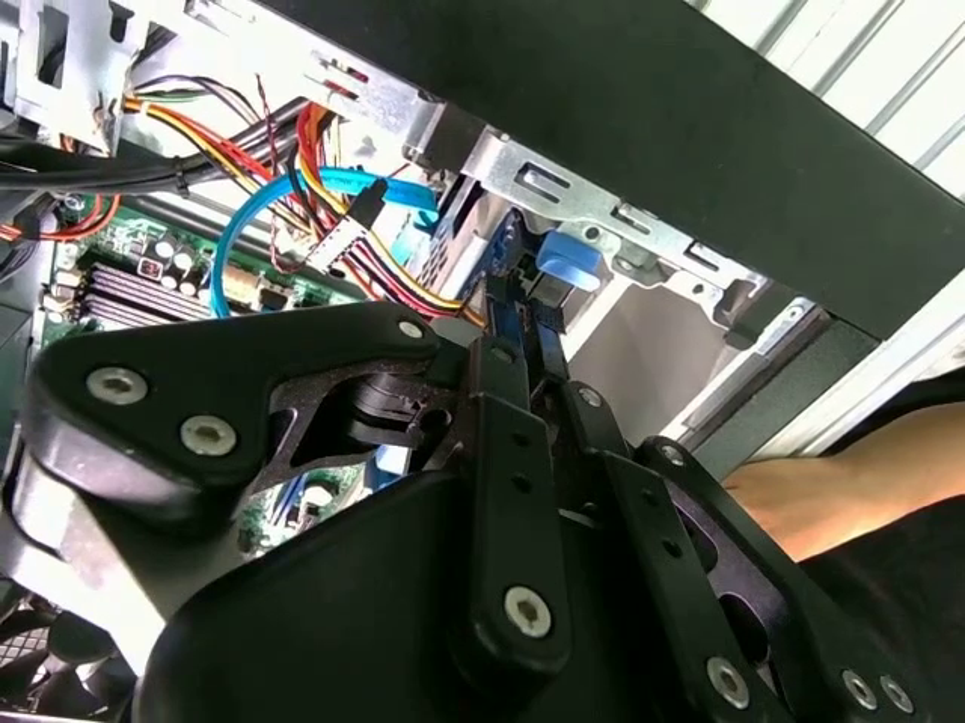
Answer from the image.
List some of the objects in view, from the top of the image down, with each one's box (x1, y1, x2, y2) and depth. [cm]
black cable: [38, 36, 66, 84], 20.9 cm
black cable: [0, 99, 308, 194], 20.7 cm
black cable: [122, 119, 297, 193], 23.7 cm
blue flat cable: [210, 167, 437, 318], 18.5 cm
green motherboard: [42, 206, 359, 345], 30.1 cm
blue plastic latch: [537, 230, 603, 292], 15.3 cm

